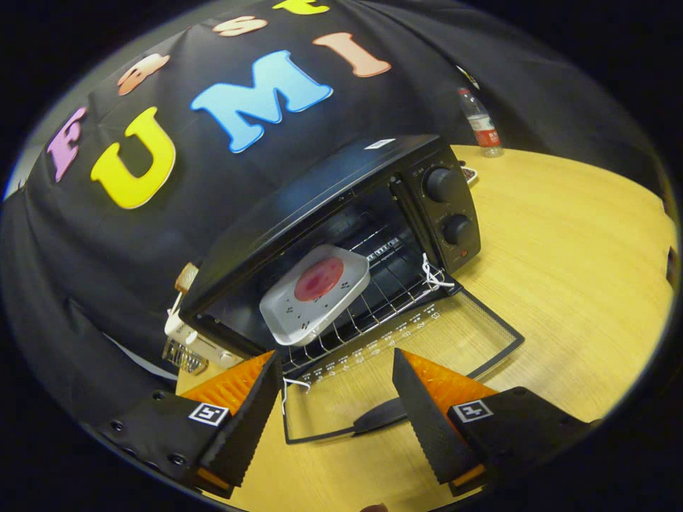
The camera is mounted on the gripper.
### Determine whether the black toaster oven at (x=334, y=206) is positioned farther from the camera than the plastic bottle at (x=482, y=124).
no

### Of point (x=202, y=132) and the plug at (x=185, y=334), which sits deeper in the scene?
point (x=202, y=132)

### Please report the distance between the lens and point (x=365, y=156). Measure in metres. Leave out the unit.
0.231

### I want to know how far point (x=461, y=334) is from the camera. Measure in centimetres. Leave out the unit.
21.3

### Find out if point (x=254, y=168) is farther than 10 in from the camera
yes

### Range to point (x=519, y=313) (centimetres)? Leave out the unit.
19.0

